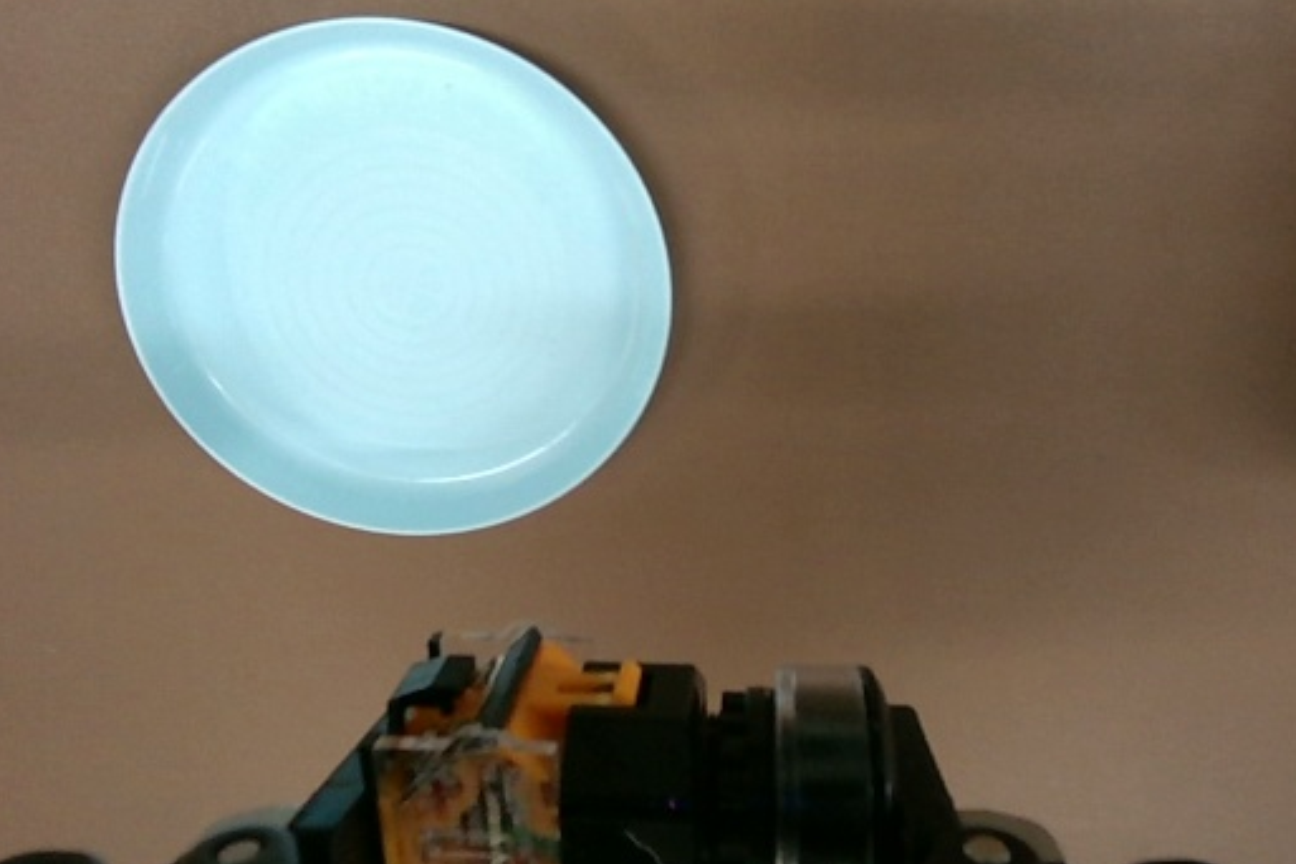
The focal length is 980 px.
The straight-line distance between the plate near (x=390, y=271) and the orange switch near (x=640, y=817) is 27.1 centimeters.
